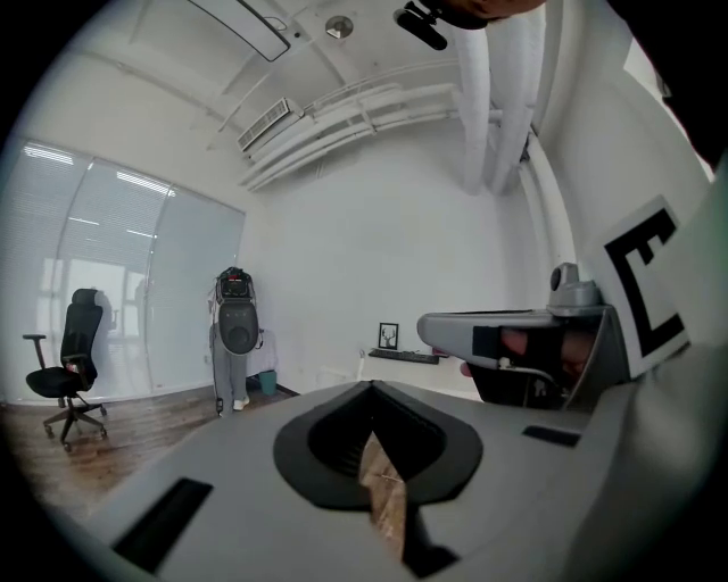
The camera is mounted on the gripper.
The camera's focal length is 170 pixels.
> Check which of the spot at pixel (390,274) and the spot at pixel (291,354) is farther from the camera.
the spot at pixel (291,354)
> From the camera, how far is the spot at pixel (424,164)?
1.29 m
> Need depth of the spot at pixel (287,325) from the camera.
1.80 m
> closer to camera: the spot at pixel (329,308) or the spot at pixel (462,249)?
the spot at pixel (462,249)
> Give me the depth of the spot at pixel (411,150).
1.35 m
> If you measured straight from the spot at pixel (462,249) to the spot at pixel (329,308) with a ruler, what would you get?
1.22 m
